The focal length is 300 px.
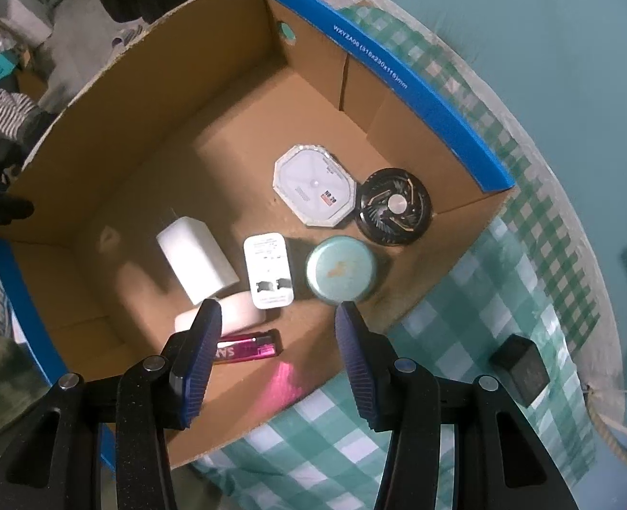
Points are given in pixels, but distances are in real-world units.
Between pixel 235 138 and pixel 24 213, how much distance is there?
7.75 inches

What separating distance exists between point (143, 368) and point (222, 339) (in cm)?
16.4

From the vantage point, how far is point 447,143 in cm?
15.4

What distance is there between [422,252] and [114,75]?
0.792 feet

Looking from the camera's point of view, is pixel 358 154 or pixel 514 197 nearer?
pixel 358 154

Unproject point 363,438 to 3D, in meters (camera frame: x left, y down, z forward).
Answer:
(-0.053, 0.174, 0.241)

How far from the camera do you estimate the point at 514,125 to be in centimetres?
54.7

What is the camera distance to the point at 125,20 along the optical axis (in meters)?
0.58

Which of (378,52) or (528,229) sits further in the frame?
(528,229)

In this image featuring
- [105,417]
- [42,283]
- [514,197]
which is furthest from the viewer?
[514,197]

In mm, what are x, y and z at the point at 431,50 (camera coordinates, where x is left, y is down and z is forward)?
(-320, -500, 573)

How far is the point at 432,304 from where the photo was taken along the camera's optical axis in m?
0.24

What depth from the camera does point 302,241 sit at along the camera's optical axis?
0.24m

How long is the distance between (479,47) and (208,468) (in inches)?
34.16

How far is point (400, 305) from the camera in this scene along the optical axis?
14.3cm

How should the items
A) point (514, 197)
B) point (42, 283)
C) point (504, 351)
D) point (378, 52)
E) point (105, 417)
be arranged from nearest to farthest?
point (105, 417) < point (378, 52) < point (42, 283) < point (504, 351) < point (514, 197)

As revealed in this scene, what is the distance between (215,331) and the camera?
0.340 ft

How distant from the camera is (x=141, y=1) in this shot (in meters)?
0.46

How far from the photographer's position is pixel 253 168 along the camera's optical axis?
0.24 metres

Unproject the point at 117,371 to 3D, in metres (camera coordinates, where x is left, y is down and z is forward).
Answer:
(0.166, 0.106, 0.202)

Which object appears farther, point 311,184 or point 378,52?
point 311,184

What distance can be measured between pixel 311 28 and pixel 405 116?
0.09 meters

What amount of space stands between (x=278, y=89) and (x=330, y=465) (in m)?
0.36
